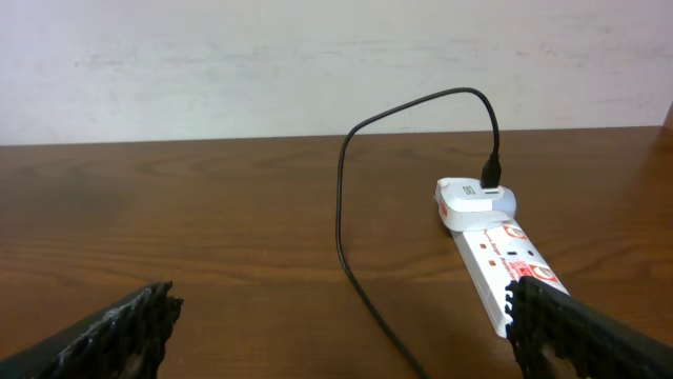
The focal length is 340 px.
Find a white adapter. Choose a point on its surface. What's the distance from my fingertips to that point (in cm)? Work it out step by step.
Where the fingertips would meet: at (332, 313), depth ≈ 9.5 cm
White adapter: at (501, 256), depth ≈ 29.7 cm
Forward = object depth - fingertip depth = 29.7 - 9.5 = 20.2 cm
Right of the fingertips ≈ 14.7 cm
Down from the fingertips ≈ 2.5 cm
Total distance = √(forward² + right² + down²) = √(20.2² + 14.7² + 2.5²) = 25.1 cm
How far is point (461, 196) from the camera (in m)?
0.333
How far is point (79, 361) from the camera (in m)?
0.062
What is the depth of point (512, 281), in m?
0.267
